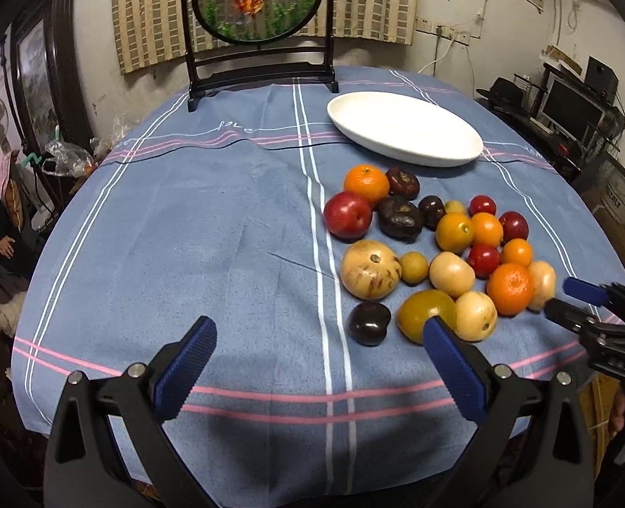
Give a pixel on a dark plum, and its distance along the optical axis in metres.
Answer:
(368,321), 0.155 metres

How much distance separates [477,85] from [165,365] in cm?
171.0

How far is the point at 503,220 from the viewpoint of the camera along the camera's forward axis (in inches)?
8.27

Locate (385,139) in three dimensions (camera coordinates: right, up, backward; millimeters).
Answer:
(108, 170, -336)

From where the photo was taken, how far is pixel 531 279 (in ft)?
0.51

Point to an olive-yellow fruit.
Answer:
(425, 315)

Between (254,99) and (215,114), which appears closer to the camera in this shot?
(215,114)

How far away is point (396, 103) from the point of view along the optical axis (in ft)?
1.33

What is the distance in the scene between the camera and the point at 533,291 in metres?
0.15

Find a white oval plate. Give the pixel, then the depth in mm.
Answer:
[405,127], 367 mm

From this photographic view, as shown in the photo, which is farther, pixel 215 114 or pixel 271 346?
pixel 215 114

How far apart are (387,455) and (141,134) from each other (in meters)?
0.58

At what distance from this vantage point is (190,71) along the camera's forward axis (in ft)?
1.42

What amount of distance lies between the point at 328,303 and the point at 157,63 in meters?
1.39

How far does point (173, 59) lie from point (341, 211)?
1.34 metres

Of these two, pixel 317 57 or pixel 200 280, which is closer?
pixel 200 280

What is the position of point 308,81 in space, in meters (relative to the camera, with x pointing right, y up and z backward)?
(-0.014, 0.456, -0.560)

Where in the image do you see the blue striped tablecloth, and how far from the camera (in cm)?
(194, 239), 22.2 cm

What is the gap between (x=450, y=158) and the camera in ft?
0.85

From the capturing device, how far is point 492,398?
0.05m

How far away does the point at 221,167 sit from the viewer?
0.29 meters
